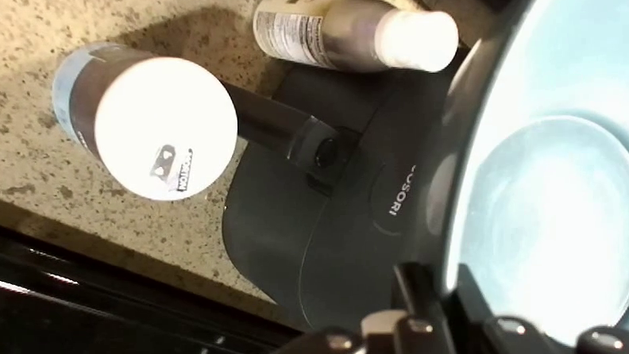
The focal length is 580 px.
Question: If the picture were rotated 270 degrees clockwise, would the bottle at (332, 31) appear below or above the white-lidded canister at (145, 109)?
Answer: above

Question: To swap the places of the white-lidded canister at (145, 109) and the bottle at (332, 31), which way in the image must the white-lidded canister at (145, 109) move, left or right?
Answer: right

